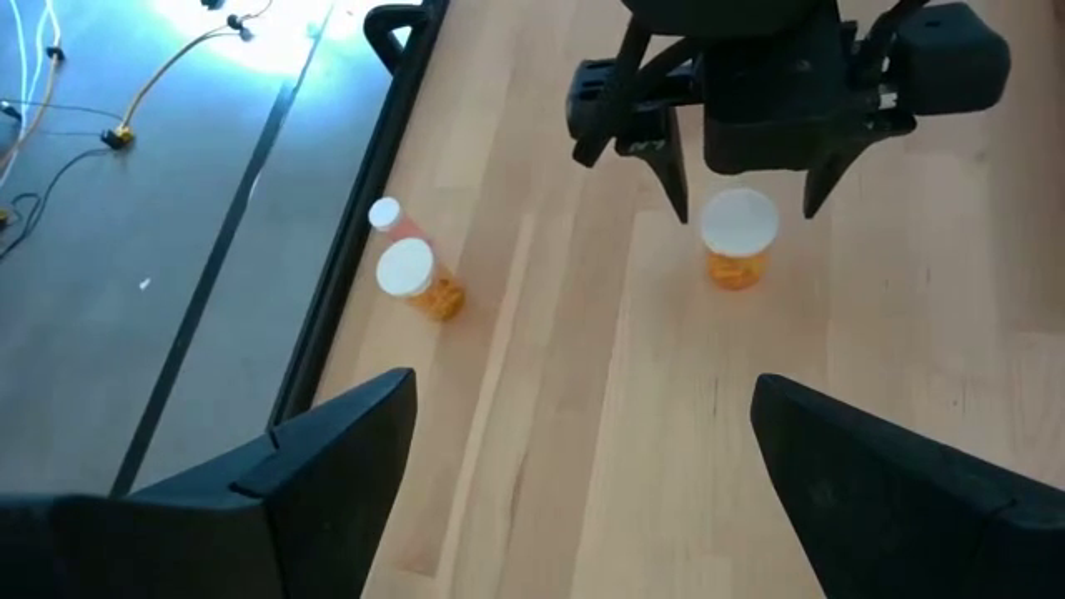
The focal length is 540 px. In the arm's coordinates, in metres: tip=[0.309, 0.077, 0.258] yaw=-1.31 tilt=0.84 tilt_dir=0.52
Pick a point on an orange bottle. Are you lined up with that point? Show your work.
Orange bottle: at (736, 245)
Where the gripper would land, going straight down: (668, 513)
Error right in the image ≈ 0.059 m
Error up in the image ≈ 0.145 m
Image right, in the arm's axes = (cos(yaw), sin(yaw)) = (cos(-1.31), sin(-1.31)) = (0.258, -0.966)
Image up, in the arm's axes = (-sin(yaw), cos(yaw)) = (0.966, 0.258)
Move = error right × image right + error up × image up = 0.059 × (0.258, -0.966) + 0.145 × (0.966, 0.258) = (0.155, -0.020) m
Goal = tip + move = (0.309, 0.077) + (0.155, -0.020) = (0.464, 0.057) m
Length of the move = √(0.155² + (-0.020)²) = 0.156 m
Lined up (within 0.02 m)? 0.156 ≥ 0.02, so no
